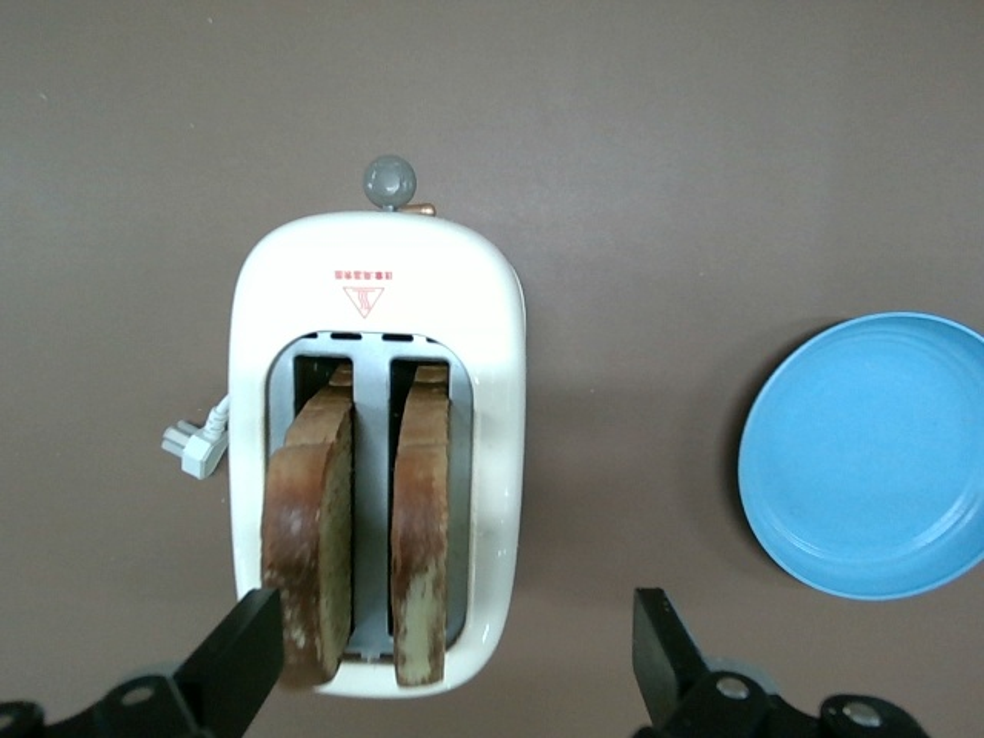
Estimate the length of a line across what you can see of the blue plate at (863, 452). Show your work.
Physical size ≈ 19.6 cm
Edges: (861, 319), (861, 598)
Apparent size = 598 - 319 = 279 px
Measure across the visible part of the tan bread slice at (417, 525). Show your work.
Physical size ≈ 1.8 cm
Edges: (391, 525), (446, 526)
Apparent size = √((446 - 391)² + (526 - 525)²) = 55 px
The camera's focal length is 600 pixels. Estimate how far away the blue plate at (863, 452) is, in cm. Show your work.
Distance = focal length · physical size / apparent size = 600 · 19.6 / 279 = 42.2 cm
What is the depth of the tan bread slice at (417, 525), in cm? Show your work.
Distance = focal length · physical size / apparent size = 600 · 1.8 / 55 = 19.6 cm
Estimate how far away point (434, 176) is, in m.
0.396
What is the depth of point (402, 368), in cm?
26.5
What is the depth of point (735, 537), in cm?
42.9
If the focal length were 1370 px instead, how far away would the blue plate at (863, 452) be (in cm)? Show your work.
Distance = focal length · physical size / apparent size = 1370 · 19.6 / 279 = 96.2 cm
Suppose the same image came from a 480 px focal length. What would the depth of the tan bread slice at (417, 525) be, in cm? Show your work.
Distance = focal length · physical size / apparent size = 480 · 1.8 / 55 = 15.7 cm
